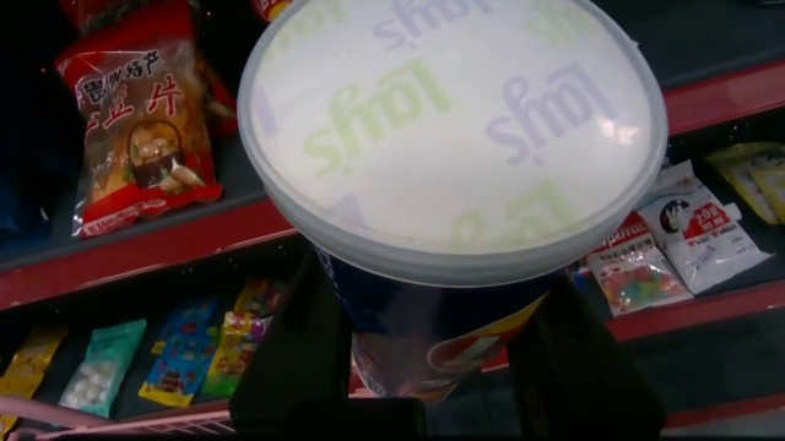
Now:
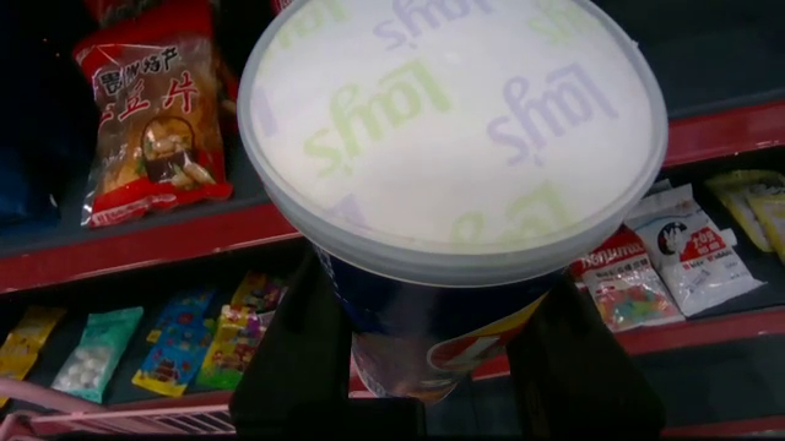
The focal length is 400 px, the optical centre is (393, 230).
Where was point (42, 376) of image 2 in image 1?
[49, 395]
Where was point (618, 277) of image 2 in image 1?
[622, 258]
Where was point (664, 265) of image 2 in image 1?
[668, 243]
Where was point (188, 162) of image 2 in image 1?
[176, 165]
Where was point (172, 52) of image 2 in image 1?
[153, 55]
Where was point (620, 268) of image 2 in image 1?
[623, 250]
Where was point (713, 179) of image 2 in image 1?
[713, 154]
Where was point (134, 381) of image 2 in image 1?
[140, 394]
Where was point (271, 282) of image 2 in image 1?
[272, 286]
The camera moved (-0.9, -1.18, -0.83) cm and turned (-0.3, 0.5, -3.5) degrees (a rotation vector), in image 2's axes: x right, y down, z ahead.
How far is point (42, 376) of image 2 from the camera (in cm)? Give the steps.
Match in image 1: (49, 395)
Lens distortion: small
Corrected for the turn = (49, 395) rotated by (0.3, -0.5, 3.5) degrees = (34, 372)
Parallax in x = 34 - 42 = -8 px, too small to triangulate
Estimated depth: about 84.3 cm
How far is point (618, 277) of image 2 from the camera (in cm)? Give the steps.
Match in image 1: (622, 258)
Lens distortion: small
Corrected for the turn = (622, 258) rotated by (0.3, -0.5, 3.5) degrees = (615, 270)
Parallax in y = 270 - 277 = -7 px, too small to triangulate
Estimated depth: about 66.8 cm
